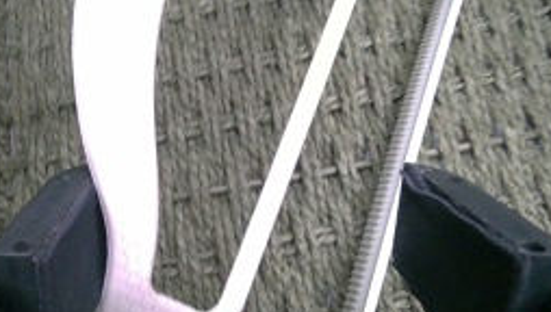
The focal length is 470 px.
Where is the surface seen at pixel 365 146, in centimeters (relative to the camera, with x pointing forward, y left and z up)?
(18.0, -3.2, 0.3)

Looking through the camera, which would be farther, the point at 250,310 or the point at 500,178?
the point at 500,178

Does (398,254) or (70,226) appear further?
(398,254)

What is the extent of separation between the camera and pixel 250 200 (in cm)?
16.9

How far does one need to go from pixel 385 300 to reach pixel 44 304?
0.13 meters

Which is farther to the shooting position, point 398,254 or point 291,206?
point 291,206

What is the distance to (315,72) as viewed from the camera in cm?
18.6

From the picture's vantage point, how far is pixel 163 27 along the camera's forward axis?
18.6 cm

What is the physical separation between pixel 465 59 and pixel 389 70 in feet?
0.10

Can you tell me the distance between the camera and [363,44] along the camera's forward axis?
0.631 feet

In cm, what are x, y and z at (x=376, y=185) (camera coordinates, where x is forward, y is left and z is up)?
(17.6, -3.5, -1.1)

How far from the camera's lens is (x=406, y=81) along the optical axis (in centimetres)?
19.0

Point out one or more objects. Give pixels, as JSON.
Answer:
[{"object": "ridged bar", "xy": [395, 178]}]

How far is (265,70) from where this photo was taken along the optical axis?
184 millimetres

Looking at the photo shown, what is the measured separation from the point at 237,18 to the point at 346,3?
0.144 feet

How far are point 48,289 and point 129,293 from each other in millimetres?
28

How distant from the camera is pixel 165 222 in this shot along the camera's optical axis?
0.537 ft

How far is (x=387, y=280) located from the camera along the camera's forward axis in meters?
0.17
